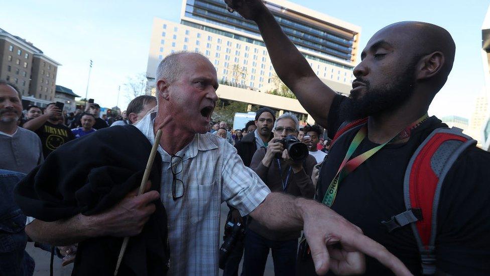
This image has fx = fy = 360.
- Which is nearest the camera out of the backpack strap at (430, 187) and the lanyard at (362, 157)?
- The backpack strap
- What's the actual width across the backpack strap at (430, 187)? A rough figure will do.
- Roughly 7 centimeters
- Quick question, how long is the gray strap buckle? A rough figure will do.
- Roughly 8 centimeters
